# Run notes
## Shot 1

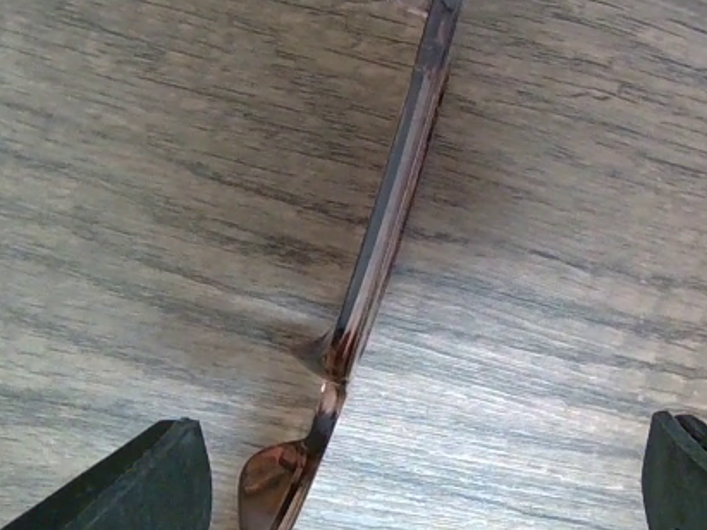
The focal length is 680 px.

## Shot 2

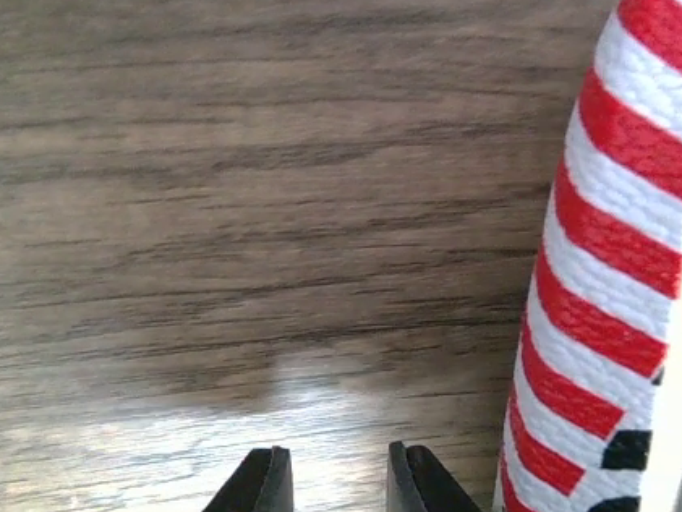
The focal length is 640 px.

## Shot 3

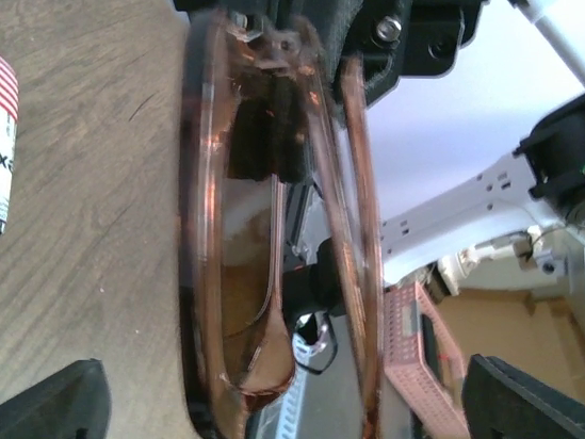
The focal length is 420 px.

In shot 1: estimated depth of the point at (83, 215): 5 in.
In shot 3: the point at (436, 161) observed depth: 29 in.
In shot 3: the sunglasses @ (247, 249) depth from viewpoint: 3 in.
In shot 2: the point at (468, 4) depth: 4 in.
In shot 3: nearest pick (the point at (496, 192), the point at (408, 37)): The point at (408, 37).
